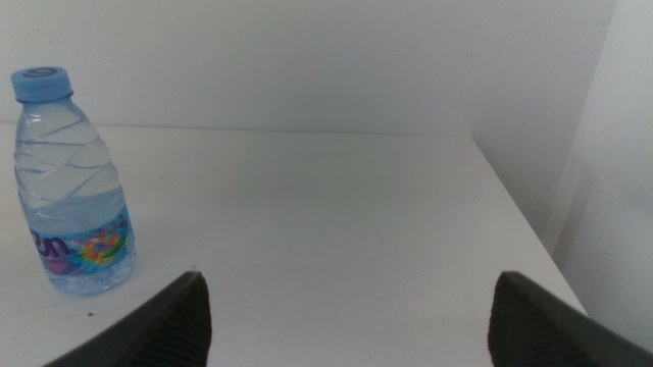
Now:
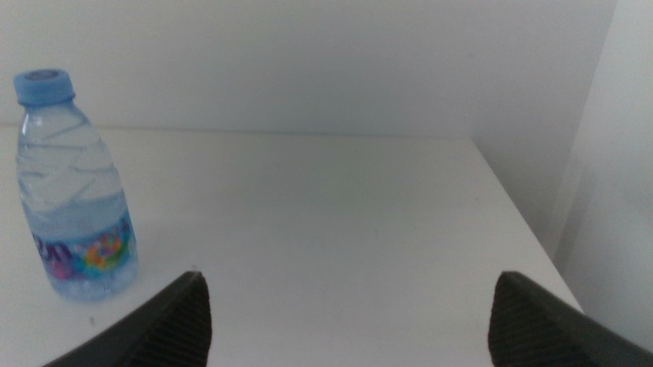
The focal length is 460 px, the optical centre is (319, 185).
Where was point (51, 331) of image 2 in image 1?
[49, 327]
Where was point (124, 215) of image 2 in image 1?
[123, 211]
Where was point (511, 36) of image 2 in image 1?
[511, 33]
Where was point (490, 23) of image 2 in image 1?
[490, 21]
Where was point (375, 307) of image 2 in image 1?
[373, 304]
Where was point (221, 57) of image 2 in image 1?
[221, 54]
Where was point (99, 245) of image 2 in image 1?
[96, 241]
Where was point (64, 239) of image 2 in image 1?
[62, 234]
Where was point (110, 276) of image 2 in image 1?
[108, 272]
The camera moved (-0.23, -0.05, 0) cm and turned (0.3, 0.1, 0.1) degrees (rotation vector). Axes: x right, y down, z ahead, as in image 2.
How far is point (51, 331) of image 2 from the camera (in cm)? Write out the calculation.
Same point in image 1: (49, 327)
Lens distortion: small
With the camera's turn undone = (49, 327) rotated by (-0.3, -0.1, -0.1) degrees = (48, 330)
Shift in x = 48 − 51 = -3 px, too small to triangulate
Estimated depth ≈ 32.5 cm
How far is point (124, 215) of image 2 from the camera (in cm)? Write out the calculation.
Same point in image 1: (123, 211)
Lens distortion: small
With the camera's turn undone = (123, 211) rotated by (-0.3, -0.1, -0.1) degrees = (122, 214)
Shift in x = 122 − 124 = -2 px, too small to triangulate
Estimated depth ≈ 34.9 cm
